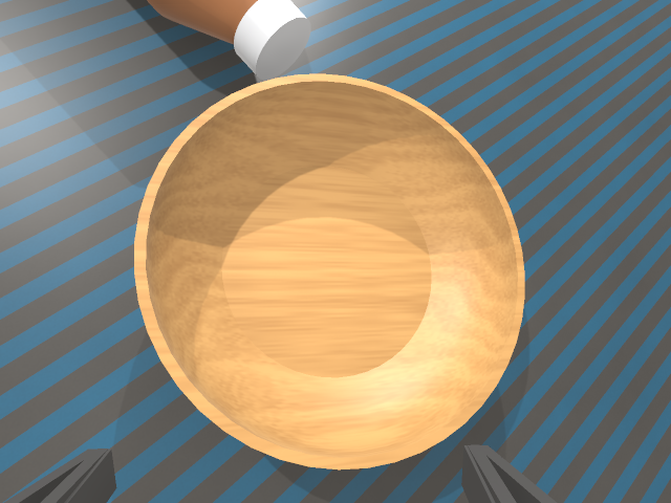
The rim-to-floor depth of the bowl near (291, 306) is 28 mm.
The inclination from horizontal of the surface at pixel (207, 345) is 44°.
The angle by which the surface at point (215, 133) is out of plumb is 18°.
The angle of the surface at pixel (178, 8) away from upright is 5°.
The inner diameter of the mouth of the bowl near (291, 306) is 134 mm.
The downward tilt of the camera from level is 69°.
